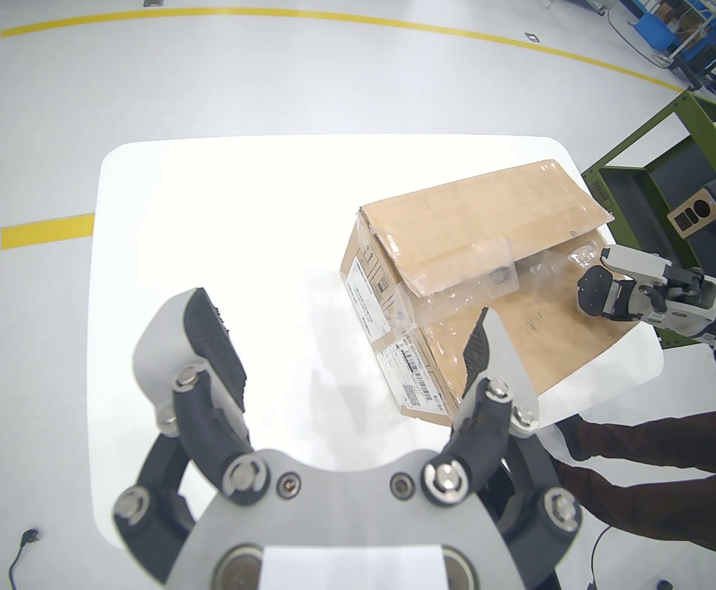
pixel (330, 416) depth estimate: 35.3 centimeters
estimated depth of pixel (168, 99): 122.8 centimeters
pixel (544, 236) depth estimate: 29.2 centimeters
